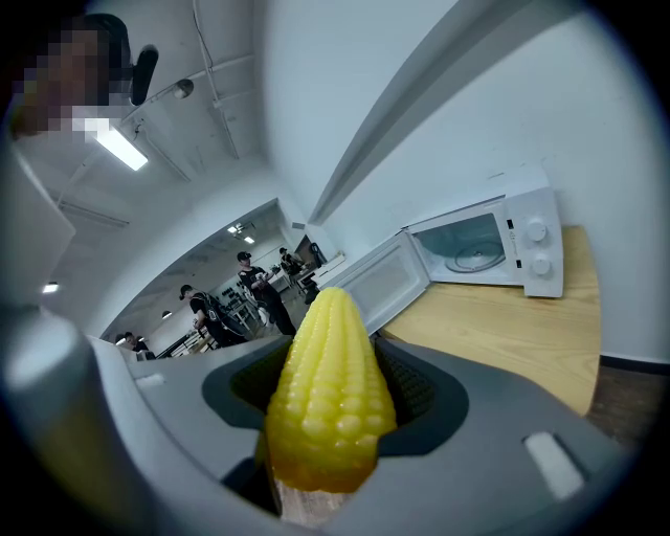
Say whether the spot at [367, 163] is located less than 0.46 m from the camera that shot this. Nope
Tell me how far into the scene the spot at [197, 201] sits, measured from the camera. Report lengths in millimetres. 2019 mm
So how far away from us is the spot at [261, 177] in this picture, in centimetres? 233.7 cm
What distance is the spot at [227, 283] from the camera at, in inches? 181.1 in
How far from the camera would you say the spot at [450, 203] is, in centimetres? 64.7 cm
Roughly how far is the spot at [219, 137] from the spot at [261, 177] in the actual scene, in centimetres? 95.7 cm
